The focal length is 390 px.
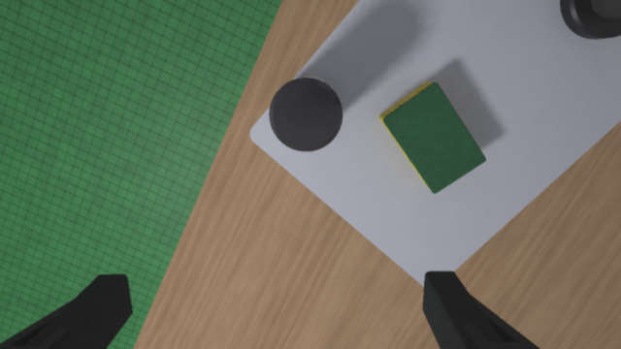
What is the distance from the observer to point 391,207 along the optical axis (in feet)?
1.61

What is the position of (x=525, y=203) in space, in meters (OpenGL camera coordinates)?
(0.267, -0.036, -0.486)

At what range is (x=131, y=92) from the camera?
1397 millimetres

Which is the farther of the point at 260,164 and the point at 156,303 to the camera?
the point at 156,303

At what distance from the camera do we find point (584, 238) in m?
0.50

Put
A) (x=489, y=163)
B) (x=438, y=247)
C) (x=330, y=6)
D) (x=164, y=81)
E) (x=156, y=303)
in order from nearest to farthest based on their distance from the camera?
(x=330, y=6), (x=489, y=163), (x=438, y=247), (x=156, y=303), (x=164, y=81)

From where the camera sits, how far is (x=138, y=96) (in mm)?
1399

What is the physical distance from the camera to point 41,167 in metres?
1.48

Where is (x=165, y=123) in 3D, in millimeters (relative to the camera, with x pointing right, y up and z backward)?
(-528, 185, -1422)

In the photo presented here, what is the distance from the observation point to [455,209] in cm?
49.0

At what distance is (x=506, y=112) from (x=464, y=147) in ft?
0.26

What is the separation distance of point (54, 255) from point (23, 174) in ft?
1.13

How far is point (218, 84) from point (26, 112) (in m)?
0.72

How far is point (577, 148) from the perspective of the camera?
466 mm

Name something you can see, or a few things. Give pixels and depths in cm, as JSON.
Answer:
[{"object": "sponge", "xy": [432, 137], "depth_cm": 42.9}, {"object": "can", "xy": [306, 113], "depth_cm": 34.4}]

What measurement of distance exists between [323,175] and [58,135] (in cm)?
135.7

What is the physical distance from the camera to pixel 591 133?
18.16 inches

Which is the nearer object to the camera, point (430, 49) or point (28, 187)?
point (430, 49)
